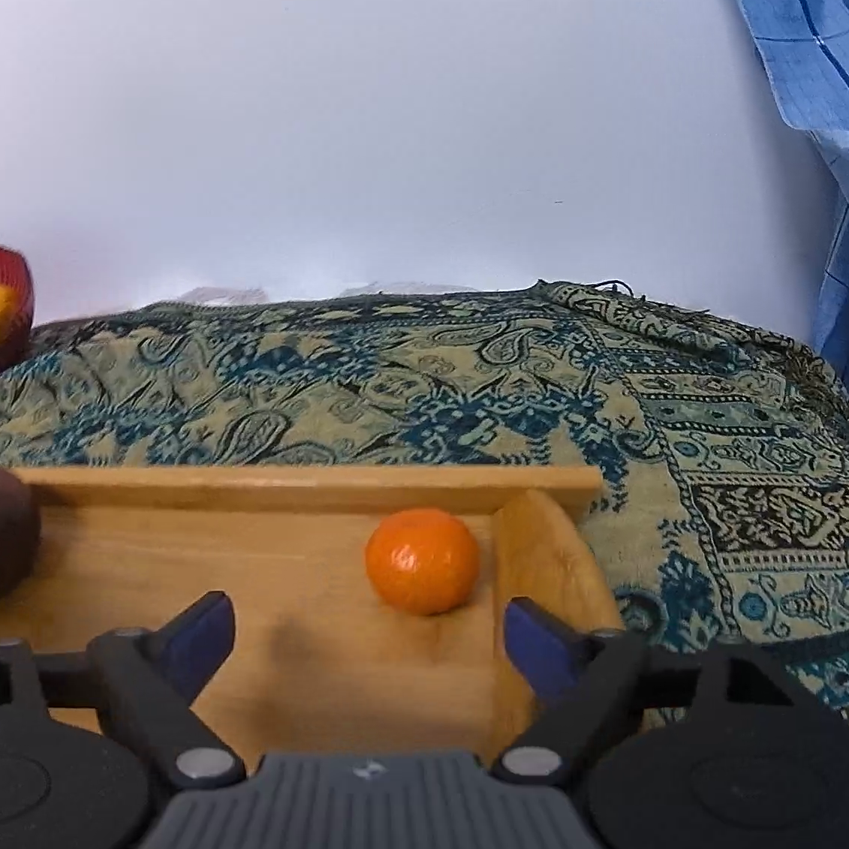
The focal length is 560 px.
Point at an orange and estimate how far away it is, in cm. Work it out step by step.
Location: (423, 560)
Endpoints: (364, 562), (480, 562)
Span in the image = 480 - 364 = 116 px
True span: about 3.8 cm
Depth = focal length * true span / span in the image = 560 * 3.8 / 116 = 18.3 cm
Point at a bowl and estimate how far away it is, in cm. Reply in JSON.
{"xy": [16, 266], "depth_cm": 41.1}
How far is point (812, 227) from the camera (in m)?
0.400
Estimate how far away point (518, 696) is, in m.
0.153
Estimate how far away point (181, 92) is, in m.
0.424
